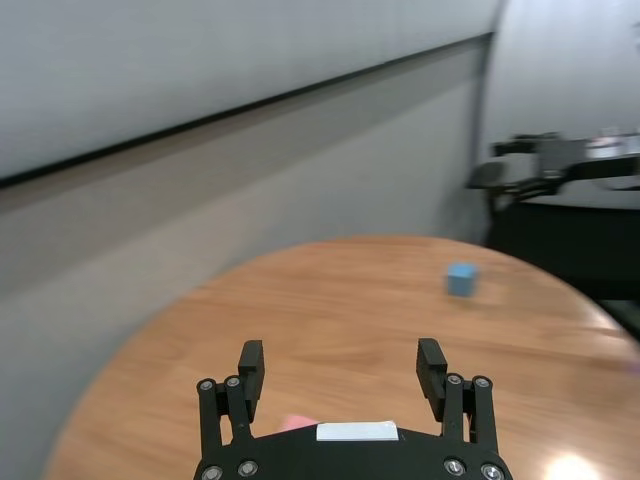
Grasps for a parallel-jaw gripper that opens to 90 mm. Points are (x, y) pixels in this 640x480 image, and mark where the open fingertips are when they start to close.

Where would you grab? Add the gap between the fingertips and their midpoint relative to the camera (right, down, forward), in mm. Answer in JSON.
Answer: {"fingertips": [[441, 283], [483, 288]], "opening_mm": 52, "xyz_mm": [186, 53, 497]}

